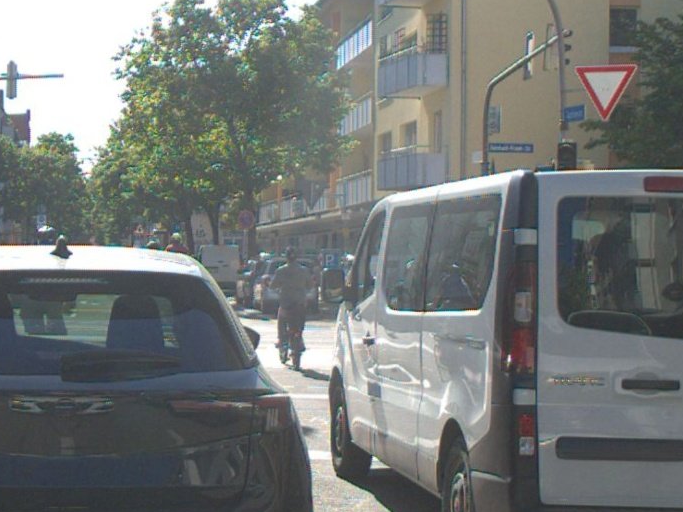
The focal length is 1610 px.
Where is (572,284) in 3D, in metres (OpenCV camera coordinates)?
(1.04, 0.12, 7.57)

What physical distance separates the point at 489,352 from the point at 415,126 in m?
44.8

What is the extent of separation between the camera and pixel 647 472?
24.8 ft

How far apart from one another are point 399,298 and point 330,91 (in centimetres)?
4863

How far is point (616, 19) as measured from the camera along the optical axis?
51.7 metres

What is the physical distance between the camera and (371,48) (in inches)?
2454

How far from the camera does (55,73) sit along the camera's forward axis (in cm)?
3936

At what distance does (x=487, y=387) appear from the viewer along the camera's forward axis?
7955 mm

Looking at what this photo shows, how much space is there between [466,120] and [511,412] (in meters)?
40.7

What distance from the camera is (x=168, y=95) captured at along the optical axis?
55233mm

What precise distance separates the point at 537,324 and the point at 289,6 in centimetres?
5159

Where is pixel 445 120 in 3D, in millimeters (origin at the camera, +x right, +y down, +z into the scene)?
(3041, -3842, 48837)

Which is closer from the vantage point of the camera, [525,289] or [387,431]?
[525,289]

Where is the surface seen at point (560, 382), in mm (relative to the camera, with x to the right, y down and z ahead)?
(973, 542, 7498)

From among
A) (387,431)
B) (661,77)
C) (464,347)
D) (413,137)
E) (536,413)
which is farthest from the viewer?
(413,137)

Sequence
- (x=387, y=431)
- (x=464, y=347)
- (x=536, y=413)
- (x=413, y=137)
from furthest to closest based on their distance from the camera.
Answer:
(x=413, y=137) → (x=387, y=431) → (x=464, y=347) → (x=536, y=413)

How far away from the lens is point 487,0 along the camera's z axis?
48.1 metres

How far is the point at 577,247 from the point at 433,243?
5.50 ft

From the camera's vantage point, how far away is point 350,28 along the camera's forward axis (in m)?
69.1

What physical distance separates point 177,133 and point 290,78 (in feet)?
23.5

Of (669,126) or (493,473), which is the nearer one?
(493,473)

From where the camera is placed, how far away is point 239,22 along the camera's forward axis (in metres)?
56.6

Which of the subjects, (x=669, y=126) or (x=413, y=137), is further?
(x=413, y=137)
